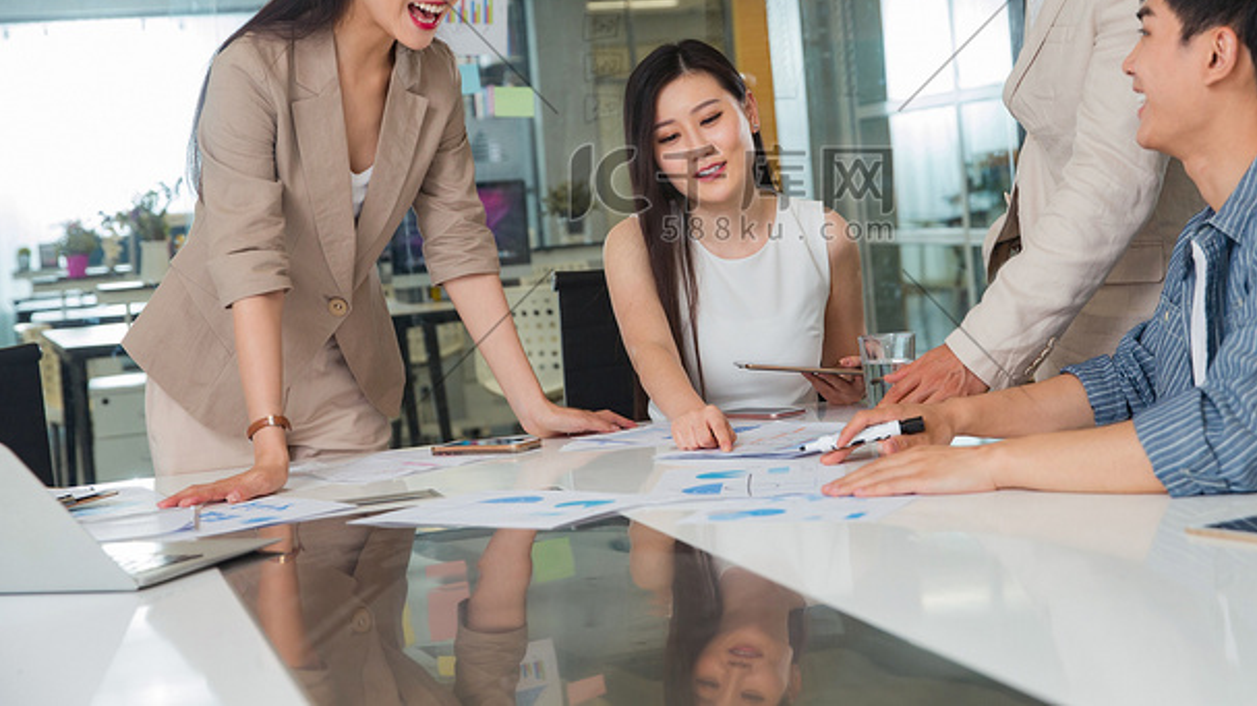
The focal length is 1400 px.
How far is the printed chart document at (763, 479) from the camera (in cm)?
138.0
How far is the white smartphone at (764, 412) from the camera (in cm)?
189.6
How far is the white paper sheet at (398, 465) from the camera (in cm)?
166.4
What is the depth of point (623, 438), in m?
1.769
